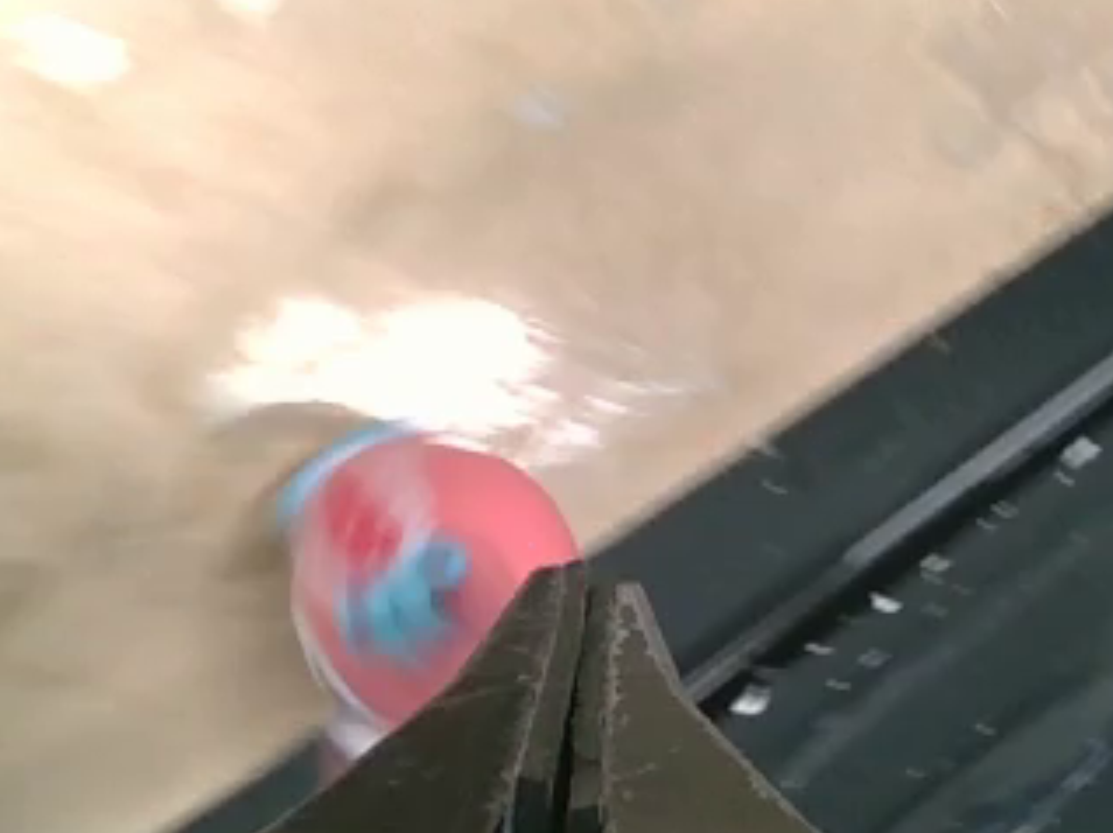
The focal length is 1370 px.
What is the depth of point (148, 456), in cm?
19.9
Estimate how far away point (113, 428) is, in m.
0.197
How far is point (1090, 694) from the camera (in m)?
0.284
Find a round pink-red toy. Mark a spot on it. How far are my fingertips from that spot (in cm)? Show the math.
Where the fingertips would meet: at (587, 611), depth: about 14.8 cm
Round pink-red toy: at (397, 586), depth: about 17.4 cm
Ahead = object depth - fingertip depth = 17.4 - 14.8 = 2.6 cm
Right of the fingertips: about -2.6 cm
Down from the fingertips: about 0.1 cm
Total distance = sqrt(ahead^2 + right^2 + down^2) = sqrt(2.6^2 + (-2.6)^2 + 0.1^2) = 3.7 cm
